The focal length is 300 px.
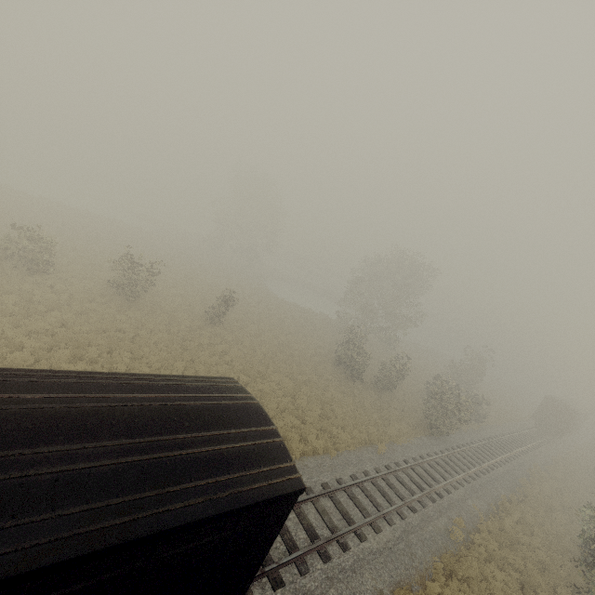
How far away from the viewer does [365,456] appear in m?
16.5

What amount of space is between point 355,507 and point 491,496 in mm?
11960

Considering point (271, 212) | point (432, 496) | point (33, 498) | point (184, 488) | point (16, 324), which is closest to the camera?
point (33, 498)

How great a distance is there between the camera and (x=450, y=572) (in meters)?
12.2

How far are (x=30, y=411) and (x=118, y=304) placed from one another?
18.6 metres

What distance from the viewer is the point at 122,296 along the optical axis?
2214 cm

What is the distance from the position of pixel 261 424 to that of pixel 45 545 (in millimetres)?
3757

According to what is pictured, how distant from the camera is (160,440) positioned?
484 cm

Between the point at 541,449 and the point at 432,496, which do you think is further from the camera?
the point at 541,449

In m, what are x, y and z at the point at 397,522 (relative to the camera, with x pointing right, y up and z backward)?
(4.26, -9.61, -12.68)

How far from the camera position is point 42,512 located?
3371 mm

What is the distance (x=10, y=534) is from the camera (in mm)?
3109

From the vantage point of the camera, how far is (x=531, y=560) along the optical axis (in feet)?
48.5

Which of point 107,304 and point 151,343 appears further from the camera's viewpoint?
point 107,304

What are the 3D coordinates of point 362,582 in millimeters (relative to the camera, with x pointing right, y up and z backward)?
(2112, -9316, -9727)

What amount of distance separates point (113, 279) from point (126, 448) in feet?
63.2

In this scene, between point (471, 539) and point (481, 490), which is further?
point (481, 490)

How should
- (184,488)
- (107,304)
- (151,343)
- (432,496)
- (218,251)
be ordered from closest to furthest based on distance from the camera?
(184,488), (432,496), (151,343), (107,304), (218,251)

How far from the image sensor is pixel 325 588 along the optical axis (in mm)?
9000

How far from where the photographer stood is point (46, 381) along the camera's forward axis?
5.08 m
